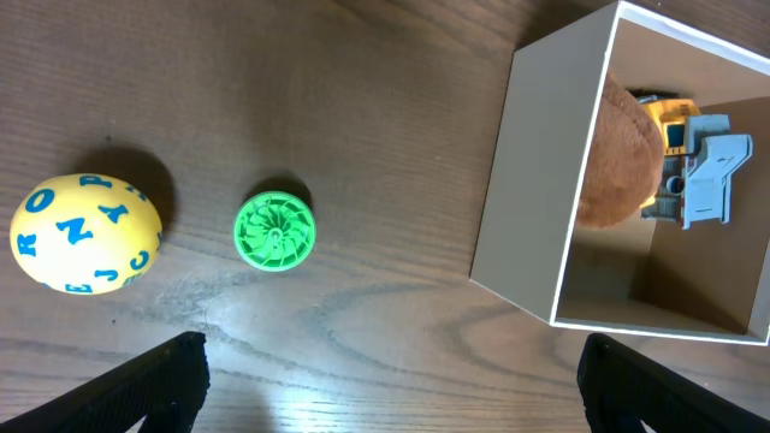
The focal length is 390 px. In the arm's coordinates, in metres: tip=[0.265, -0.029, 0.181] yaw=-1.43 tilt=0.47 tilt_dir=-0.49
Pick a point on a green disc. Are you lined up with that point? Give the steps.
Green disc: at (273, 230)
Where the gripper would land: (311, 248)
Offset right in the image ≈ -0.023 m
Offset up in the image ≈ 0.012 m
Image right, in the arm's axes = (cos(yaw), sin(yaw)) = (cos(-1.43), sin(-1.43)) = (0.140, -0.990)
Image up, in the arm's axes = (-sin(yaw), cos(yaw)) = (0.990, 0.140)
Move = offset right * image right + offset up * image up = -0.023 * (0.140, -0.990) + 0.012 * (0.990, 0.140) = (0.009, 0.024) m
Goal = tip + move = (0.265, -0.029) + (0.009, 0.024) = (0.274, -0.005) m
Length of the move = sqrt(0.009^2 + 0.024^2) = 0.026 m
Lined up (within 0.02 m)? 0.026 >= 0.02, so no
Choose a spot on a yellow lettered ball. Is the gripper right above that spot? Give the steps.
Yellow lettered ball: at (87, 236)
Where the gripper would land: (311, 248)
Offset right in the image ≈ -0.112 m
Offset up in the image ≈ 0.015 m
Image right, in the arm's axes = (cos(yaw), sin(yaw)) = (cos(-1.43), sin(-1.43)) = (0.140, -0.990)
Image up, in the arm's axes = (-sin(yaw), cos(yaw)) = (0.990, 0.140)
Move = offset right * image right + offset up * image up = -0.112 * (0.140, -0.990) + 0.015 * (0.990, 0.140) = (-0.001, 0.113) m
Goal = tip + move = (0.265, -0.029) + (-0.001, 0.113) = (0.264, 0.084) m
Length of the move = sqrt((-0.001)^2 + 0.113^2) = 0.113 m
Lined up (within 0.02 m)? 0.113 >= 0.02, so no
